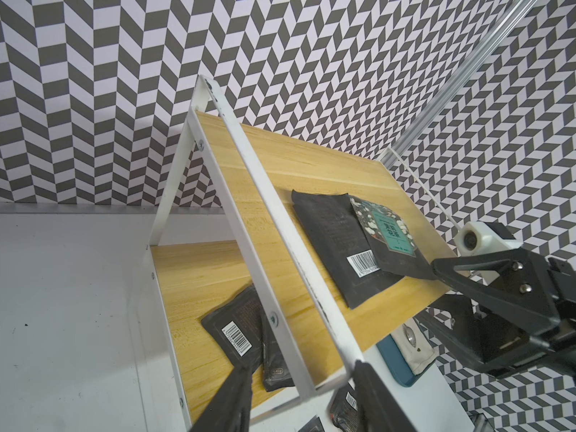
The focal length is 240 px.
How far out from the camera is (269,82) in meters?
0.445

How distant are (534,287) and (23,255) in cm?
59.7

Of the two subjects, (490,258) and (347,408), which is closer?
(490,258)

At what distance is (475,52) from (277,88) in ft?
1.874

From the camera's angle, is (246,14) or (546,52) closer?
(246,14)

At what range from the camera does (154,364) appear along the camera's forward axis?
355 millimetres

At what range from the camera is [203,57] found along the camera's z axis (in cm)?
36.5

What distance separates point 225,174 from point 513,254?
223mm

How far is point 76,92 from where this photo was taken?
32.4 centimetres

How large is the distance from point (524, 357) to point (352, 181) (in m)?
0.200

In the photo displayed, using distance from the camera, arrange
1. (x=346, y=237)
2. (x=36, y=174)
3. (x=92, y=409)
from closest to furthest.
(x=346, y=237) → (x=92, y=409) → (x=36, y=174)

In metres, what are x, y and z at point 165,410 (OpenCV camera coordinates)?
(-0.174, 0.259, 0.330)

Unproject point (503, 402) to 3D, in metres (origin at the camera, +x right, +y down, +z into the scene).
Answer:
(0.582, 0.473, 0.639)

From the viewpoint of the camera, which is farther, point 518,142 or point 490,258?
point 518,142

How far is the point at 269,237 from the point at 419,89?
2.336 feet

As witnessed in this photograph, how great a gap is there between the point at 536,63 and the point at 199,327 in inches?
34.44

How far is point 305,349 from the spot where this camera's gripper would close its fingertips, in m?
0.024

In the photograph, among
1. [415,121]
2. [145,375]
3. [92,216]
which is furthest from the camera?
[415,121]

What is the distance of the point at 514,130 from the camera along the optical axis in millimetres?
613

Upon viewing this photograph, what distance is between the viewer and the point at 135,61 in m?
0.330

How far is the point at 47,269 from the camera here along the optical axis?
0.355 m

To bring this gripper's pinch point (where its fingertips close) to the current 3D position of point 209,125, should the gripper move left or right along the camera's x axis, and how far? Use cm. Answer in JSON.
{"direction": "left", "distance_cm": 5.8}

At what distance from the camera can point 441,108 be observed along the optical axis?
725 millimetres

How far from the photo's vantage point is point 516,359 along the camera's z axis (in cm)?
19.1

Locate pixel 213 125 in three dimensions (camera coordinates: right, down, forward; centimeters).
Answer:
(-5.6, -6.4, 18.5)

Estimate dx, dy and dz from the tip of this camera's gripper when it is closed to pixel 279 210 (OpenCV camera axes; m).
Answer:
(-0.003, -0.056, 0.037)

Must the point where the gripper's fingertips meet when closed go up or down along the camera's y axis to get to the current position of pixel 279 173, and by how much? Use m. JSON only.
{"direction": "up", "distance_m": 0.087}
